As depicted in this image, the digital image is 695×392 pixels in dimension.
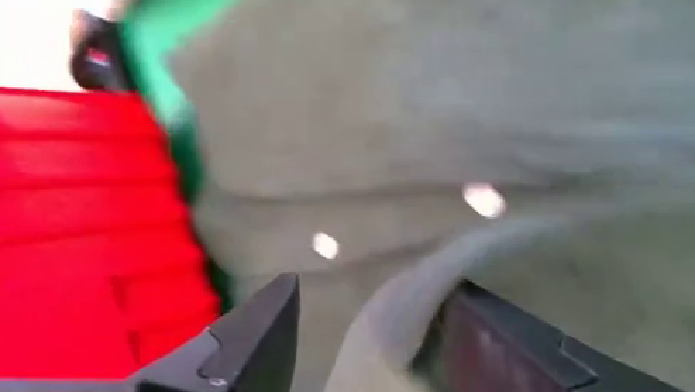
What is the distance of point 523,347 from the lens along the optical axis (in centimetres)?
7.4

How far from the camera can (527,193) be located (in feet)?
0.55

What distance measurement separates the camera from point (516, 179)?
0.555 feet

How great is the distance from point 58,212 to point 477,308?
25.2 cm

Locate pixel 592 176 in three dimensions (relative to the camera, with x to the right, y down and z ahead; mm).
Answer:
(79, -6, 151)

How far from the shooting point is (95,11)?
0.41m

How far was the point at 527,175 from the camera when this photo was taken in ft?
0.55

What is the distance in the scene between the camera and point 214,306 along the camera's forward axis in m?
0.29

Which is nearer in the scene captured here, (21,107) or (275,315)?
(275,315)

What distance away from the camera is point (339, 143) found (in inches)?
9.07

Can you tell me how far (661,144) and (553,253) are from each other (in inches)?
1.76

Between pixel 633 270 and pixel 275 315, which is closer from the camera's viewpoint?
pixel 275 315

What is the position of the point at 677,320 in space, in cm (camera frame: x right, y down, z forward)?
(9.7, 3.7, 13.7)

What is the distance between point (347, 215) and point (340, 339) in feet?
0.21

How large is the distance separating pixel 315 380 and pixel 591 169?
0.18m

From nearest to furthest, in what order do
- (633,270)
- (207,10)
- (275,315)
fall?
(275,315) → (633,270) → (207,10)

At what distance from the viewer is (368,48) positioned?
21.7 cm

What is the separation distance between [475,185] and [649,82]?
6.3cm

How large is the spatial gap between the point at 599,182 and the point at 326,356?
15.9cm

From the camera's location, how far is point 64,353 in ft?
0.72

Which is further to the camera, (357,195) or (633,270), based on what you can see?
(357,195)

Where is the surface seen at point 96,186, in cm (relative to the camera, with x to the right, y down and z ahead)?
(-15.6, -0.6, 27.6)

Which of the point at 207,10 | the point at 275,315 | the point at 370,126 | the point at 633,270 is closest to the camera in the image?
the point at 275,315
